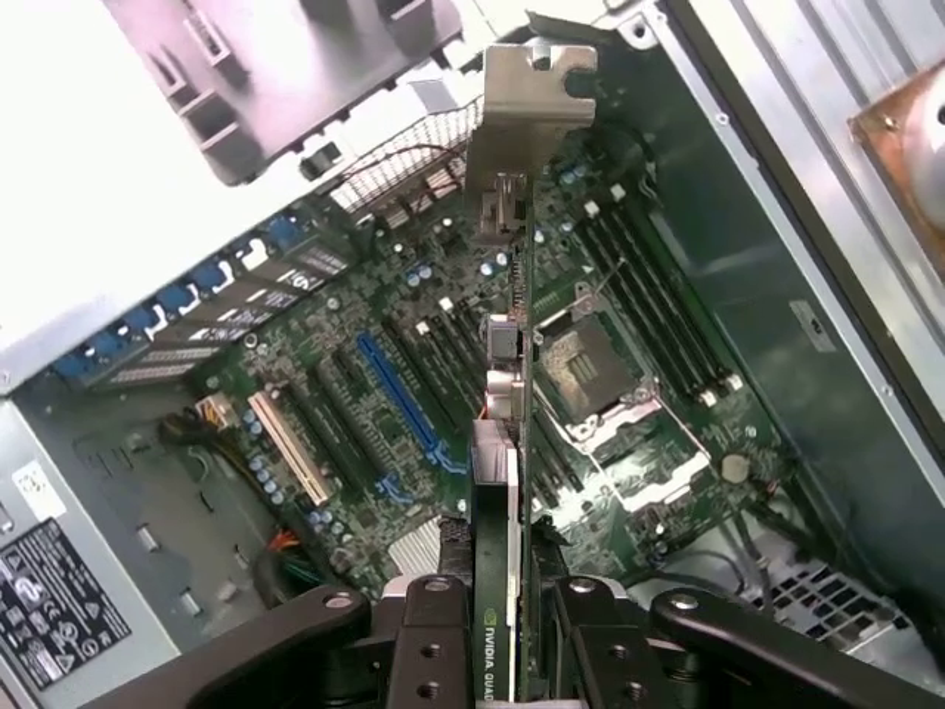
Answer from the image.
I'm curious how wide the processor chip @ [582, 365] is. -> Close to 4.7cm.
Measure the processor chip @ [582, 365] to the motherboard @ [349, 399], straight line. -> Estimated: 16.1cm.
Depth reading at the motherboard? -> I'd say 40.0cm.
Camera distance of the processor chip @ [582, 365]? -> Its depth is about 39.7cm.
